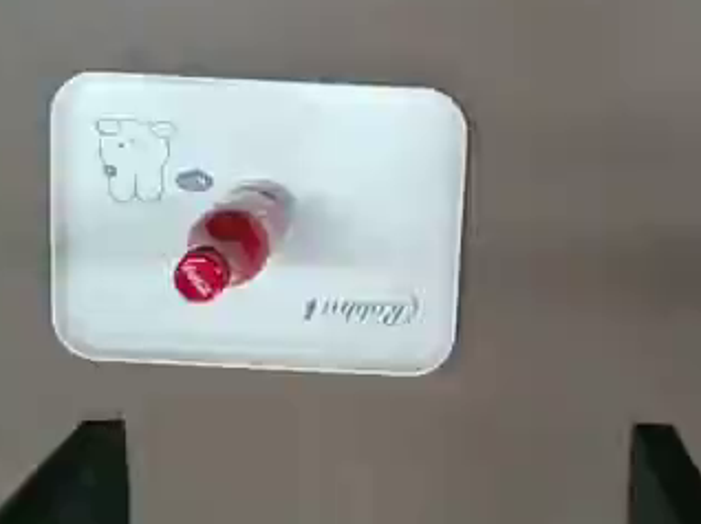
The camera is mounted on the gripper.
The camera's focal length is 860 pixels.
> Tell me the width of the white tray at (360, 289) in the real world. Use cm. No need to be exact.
22 cm
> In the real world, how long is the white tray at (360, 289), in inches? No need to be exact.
12 in
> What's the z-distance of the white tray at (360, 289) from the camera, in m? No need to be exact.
0.66 m
